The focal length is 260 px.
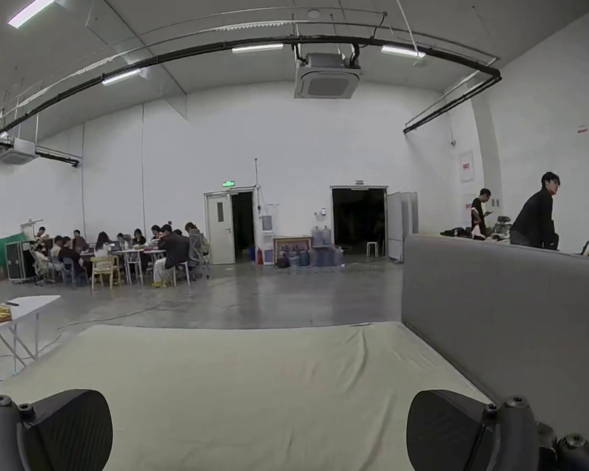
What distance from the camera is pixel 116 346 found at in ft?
3.586

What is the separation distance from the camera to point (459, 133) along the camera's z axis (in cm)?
683.5

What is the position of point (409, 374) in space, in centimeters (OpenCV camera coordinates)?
(46.2, 52.1, 87.5)

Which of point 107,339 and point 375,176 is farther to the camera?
point 375,176

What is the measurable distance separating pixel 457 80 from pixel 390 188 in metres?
4.132

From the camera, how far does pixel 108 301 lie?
3549 mm

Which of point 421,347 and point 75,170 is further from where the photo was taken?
point 75,170

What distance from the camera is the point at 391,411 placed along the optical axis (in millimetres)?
679

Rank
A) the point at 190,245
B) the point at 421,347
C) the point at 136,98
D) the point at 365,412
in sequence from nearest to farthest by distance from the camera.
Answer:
the point at 365,412
the point at 421,347
the point at 190,245
the point at 136,98

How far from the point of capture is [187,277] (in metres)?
4.975

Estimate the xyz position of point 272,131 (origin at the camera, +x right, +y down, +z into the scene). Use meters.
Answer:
(-0.551, -2.923, 7.032)

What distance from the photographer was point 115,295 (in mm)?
3908

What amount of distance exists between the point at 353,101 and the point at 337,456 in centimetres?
812.4

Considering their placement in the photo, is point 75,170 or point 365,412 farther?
point 75,170

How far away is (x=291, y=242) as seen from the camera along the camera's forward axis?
6729 millimetres

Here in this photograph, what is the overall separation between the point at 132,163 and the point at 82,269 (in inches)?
147.14

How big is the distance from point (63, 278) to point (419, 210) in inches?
382.78

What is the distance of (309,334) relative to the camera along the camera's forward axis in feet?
4.360

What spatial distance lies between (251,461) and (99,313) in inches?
144.34

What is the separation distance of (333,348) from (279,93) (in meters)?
7.458

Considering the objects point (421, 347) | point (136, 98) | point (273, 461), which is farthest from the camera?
point (136, 98)

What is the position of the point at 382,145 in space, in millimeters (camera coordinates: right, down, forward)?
(2588, -2630, 7197)

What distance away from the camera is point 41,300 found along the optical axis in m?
1.061
